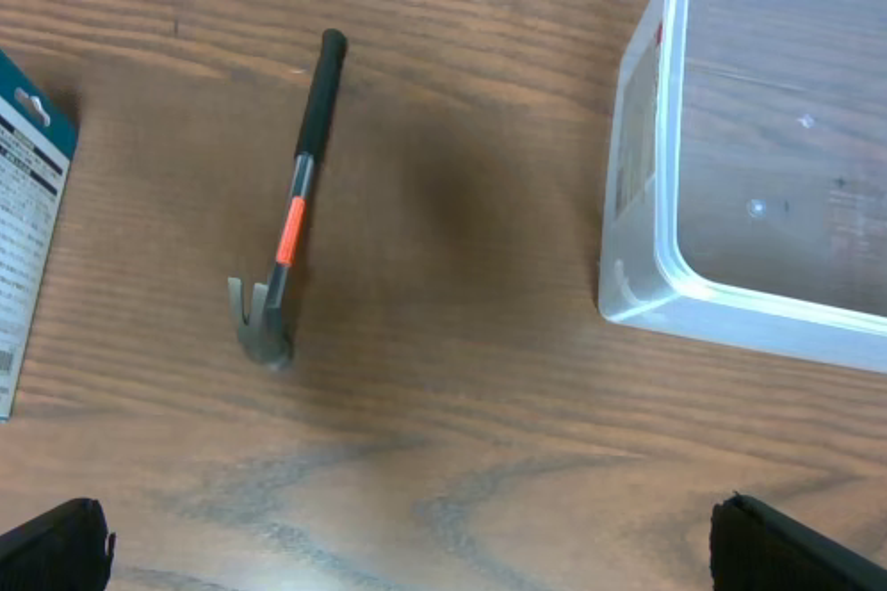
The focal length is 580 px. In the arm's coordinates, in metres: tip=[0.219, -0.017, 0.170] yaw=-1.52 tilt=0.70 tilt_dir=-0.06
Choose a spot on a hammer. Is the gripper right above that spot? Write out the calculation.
Hammer: at (264, 330)
Where the gripper would land: (389, 484)
Offset right in the picture ≈ -0.059 m
Offset up in the picture ≈ 0.069 m
Picture right, in the arm's axes = (cos(yaw), sin(yaw)) = (cos(-1.52), sin(-1.52)) = (0.051, -0.999)
Picture up, in the arm's axes = (-sin(yaw), cos(yaw)) = (0.999, 0.051)
Move = offset right · picture right + offset up · picture up = -0.059 · (0.051, -0.999) + 0.069 · (0.999, 0.051) = (0.066, 0.062) m
New position = tip + move = (0.219, -0.017) + (0.066, 0.062) = (0.285, 0.045) m
Distance to move = √(0.066² + 0.062²) = 0.091 m
Lined up (within 0.02 m)? 0.091 ≥ 0.02, so no
